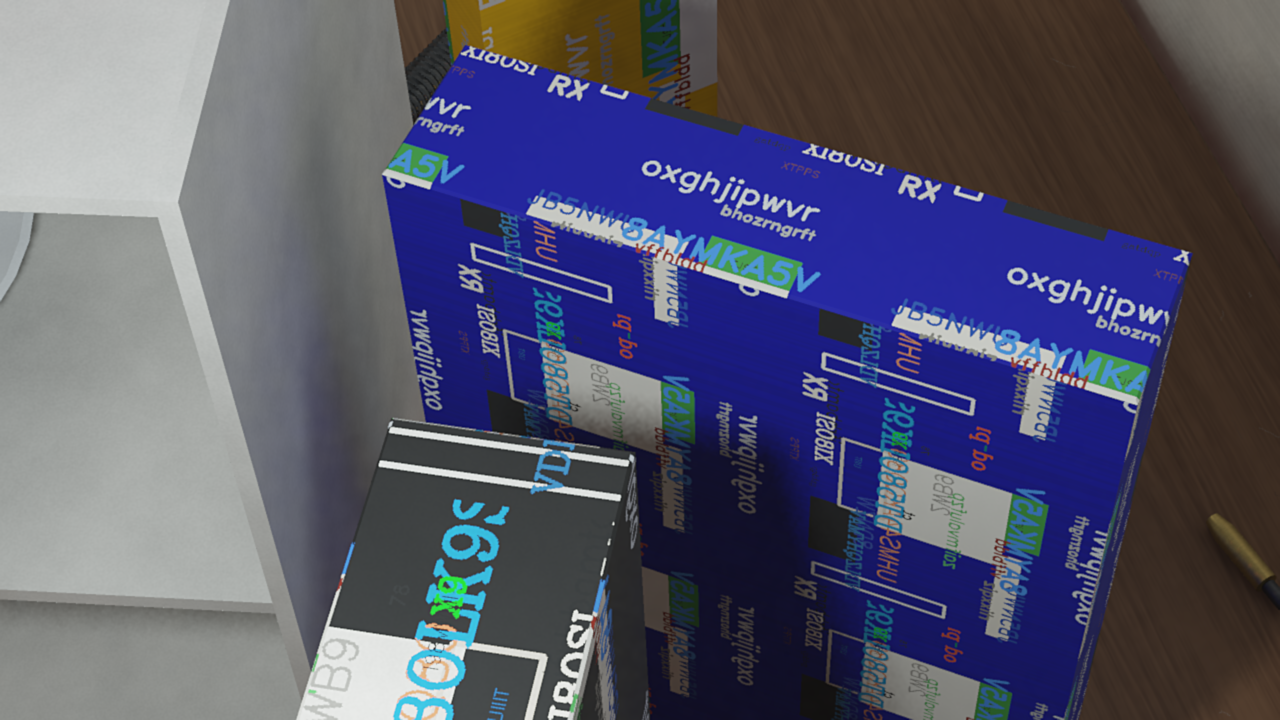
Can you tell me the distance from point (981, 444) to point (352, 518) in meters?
0.216

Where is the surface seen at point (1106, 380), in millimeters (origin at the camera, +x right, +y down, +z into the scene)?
(113, 5, 570)

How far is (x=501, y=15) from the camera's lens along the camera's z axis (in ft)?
2.705

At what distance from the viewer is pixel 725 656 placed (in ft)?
2.442

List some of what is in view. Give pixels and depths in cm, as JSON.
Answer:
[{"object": "box", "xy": [794, 390], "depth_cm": 61.9}]

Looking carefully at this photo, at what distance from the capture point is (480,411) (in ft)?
2.264

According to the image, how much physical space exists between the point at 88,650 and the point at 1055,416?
398 millimetres

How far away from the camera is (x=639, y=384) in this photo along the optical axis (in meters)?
0.646

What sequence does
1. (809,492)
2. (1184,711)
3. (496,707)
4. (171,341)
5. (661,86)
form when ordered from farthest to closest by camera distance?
(661,86) → (1184,711) → (171,341) → (809,492) → (496,707)

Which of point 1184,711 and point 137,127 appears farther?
point 1184,711

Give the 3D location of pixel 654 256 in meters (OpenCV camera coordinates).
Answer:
(0.004, -0.026, 0.599)

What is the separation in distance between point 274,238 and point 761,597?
195 millimetres

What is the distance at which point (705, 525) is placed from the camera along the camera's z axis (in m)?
0.688

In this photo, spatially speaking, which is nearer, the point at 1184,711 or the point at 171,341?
the point at 171,341

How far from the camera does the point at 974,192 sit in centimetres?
60.8

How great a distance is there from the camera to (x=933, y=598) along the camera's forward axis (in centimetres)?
66.9

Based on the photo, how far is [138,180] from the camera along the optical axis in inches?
20.31

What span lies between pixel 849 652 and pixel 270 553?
0.187 m
